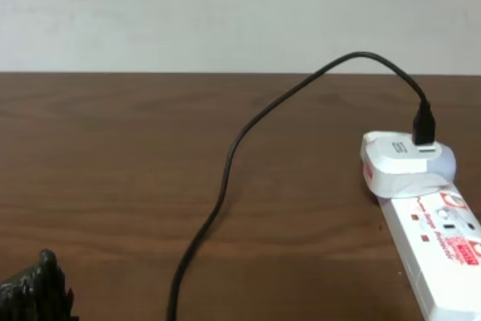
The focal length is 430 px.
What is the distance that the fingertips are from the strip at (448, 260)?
The fingertips are 23.3 cm from the strip at (448, 260).
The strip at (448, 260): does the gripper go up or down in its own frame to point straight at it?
In the gripper frame, the vertical direction toward the strip at (448, 260) is down.
